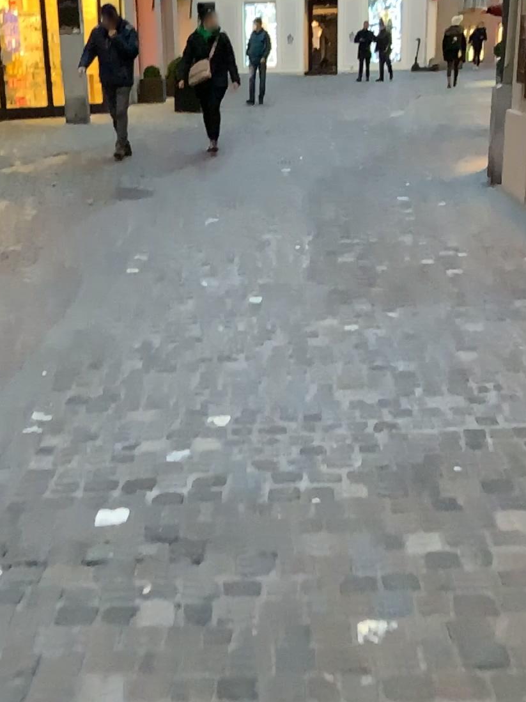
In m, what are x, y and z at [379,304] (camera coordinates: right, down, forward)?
(0.57, -0.22, 4.99)

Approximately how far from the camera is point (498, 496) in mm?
2913

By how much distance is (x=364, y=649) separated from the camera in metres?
2.19

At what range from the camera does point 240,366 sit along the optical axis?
166 inches

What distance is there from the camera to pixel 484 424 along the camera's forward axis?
11.3 ft

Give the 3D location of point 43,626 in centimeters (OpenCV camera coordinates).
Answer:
(-51, 65, 236)

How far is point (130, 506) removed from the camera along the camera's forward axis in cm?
301

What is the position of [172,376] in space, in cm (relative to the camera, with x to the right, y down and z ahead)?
(-37, 10, 415)

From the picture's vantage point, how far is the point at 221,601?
2.44 meters

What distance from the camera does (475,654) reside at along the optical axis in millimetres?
2152

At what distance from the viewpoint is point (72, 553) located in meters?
2.72

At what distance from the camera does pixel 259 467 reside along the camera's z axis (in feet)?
10.6
